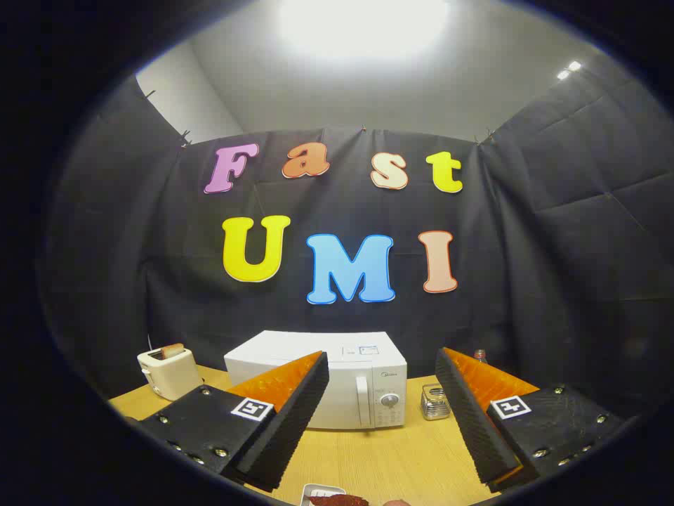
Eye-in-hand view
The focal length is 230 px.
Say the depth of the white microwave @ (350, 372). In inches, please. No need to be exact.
15 in

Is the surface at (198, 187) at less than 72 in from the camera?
yes

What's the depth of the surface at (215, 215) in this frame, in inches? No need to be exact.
37 in

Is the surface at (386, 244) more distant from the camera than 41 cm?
yes

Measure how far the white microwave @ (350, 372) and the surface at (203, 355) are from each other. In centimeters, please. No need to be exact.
77 cm

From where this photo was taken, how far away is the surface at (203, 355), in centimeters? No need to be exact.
77 cm

